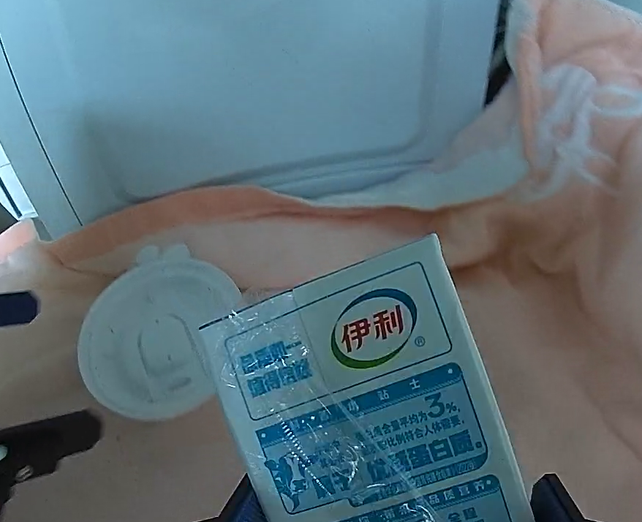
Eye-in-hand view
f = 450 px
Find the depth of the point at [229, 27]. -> 17.9 cm
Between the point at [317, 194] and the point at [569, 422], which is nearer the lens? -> the point at [569, 422]
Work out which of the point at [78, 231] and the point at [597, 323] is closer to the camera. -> the point at [597, 323]
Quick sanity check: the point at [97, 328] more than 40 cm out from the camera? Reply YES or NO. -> NO
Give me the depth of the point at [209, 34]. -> 18.0 cm
